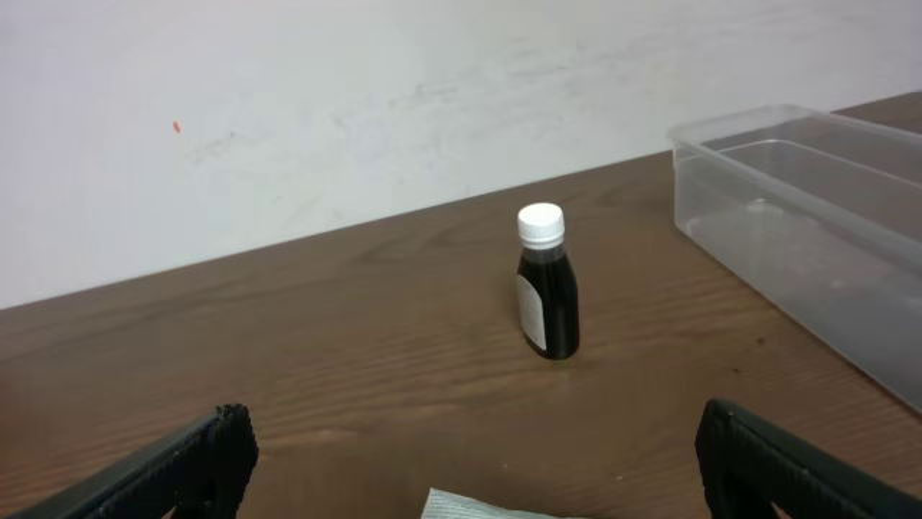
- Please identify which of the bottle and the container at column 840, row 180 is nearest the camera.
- the bottle
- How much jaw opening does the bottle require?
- 3.9 cm
